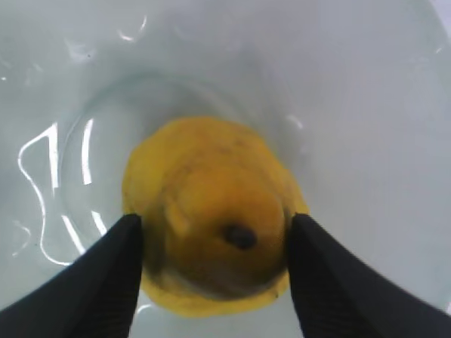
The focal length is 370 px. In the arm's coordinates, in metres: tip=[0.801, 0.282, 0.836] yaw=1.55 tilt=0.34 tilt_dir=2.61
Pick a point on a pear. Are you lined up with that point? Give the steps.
Pear: at (213, 220)
Where the gripper would land: (216, 242)
Gap right in the image ~ -0.004 m
Gap up in the image ~ 0.012 m
Image right, in the arm's axes = (cos(yaw), sin(yaw)) = (cos(1.55), sin(1.55)) = (0.021, 1.000)
Image up, in the arm's axes = (-sin(yaw), cos(yaw)) = (-1.000, 0.021)
Move = gap right * image right + gap up * image up = -0.004 * (0.021, 1.000) + 0.012 * (-1.000, 0.021) = (-0.012, -0.004) m
New position = tip + move = (0.801, 0.282) + (-0.012, -0.004) = (0.789, 0.278) m
Distance to move = sqrt((-0.012)**2 + (-0.004)**2) = 0.013 m
Lined up (within 0.02 m)? 0.013 < 0.02, so yes
